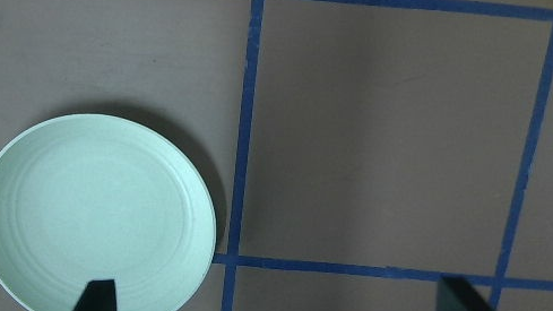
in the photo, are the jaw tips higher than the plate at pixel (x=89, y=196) no
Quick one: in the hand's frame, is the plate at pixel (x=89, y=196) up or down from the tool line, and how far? down: 0.054 meters
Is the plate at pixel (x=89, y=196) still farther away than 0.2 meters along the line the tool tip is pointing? yes
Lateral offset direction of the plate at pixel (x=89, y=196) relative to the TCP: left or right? left
